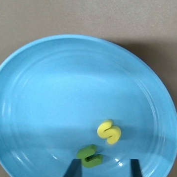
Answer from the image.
> Which one is closer up, the round mid-blue plate @ 31,100 or the spot at 154,54?
The spot at 154,54 is in front.
> How far from the camera would you say the spot at 52,130 is, in millimetres?
220 mm from the camera.
> Tell me how far into the scene the spot at 137,163 sits, measured from the camera. Report lengths in millimetres.
It's about 146 mm away.
> I need to know: is the spot at 133,176 nearer the camera than the spot at 8,110 is? Write 1 for yes and 0 for no.
1
